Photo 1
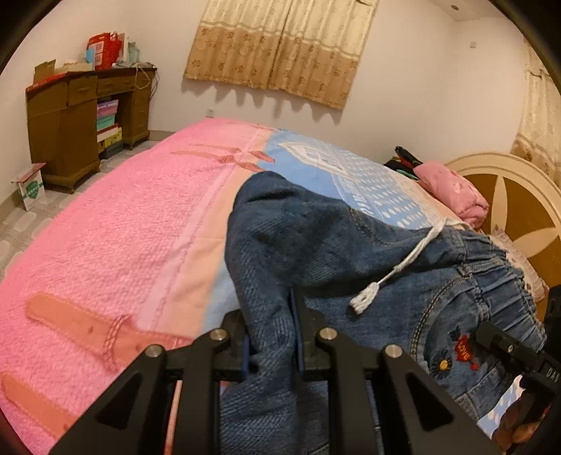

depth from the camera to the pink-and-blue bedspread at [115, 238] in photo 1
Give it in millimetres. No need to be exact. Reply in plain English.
That's 241 millimetres.
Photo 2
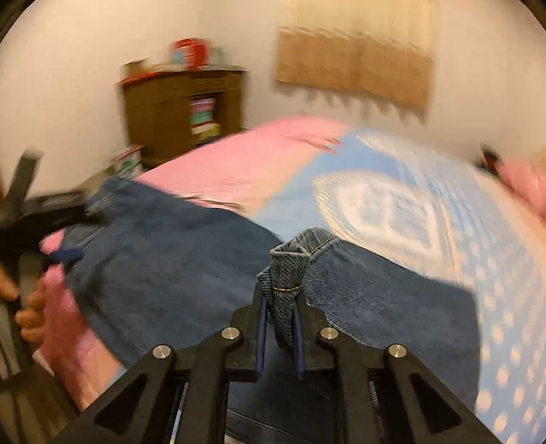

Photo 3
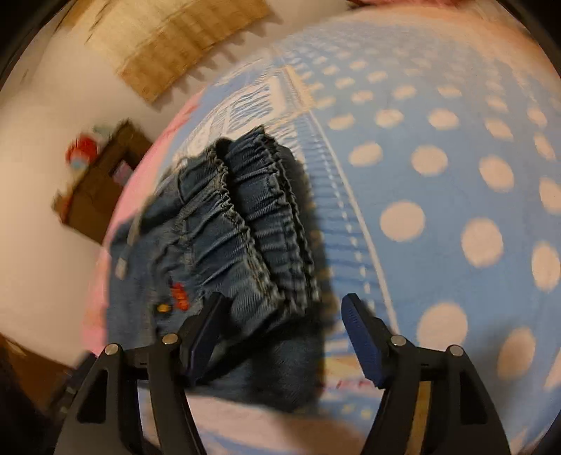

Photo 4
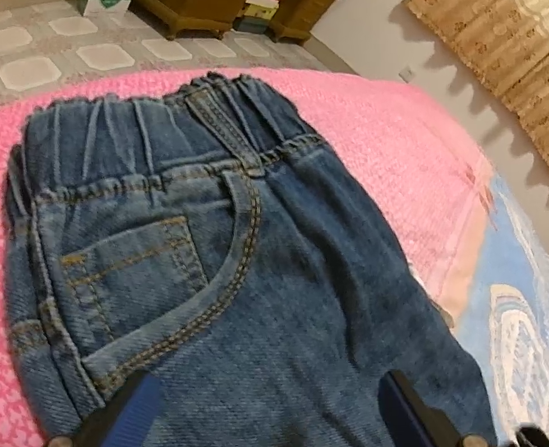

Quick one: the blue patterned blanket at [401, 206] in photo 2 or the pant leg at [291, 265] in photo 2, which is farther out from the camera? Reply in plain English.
The blue patterned blanket, I'd say.
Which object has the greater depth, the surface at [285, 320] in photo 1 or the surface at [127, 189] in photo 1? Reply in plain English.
The surface at [127, 189] in photo 1, by depth.
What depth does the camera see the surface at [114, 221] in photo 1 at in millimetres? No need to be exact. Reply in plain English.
Somewhere near 261 millimetres.
